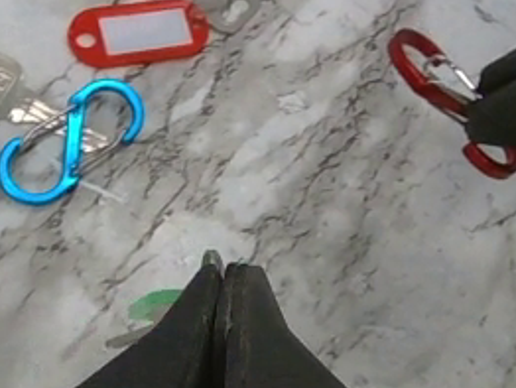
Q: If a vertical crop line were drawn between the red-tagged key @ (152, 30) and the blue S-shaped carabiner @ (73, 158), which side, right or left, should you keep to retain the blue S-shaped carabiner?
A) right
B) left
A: B
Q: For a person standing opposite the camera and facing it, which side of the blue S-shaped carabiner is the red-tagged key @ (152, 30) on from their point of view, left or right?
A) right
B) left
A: B
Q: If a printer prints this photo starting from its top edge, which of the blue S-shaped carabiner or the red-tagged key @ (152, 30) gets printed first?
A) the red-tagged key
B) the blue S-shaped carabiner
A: A
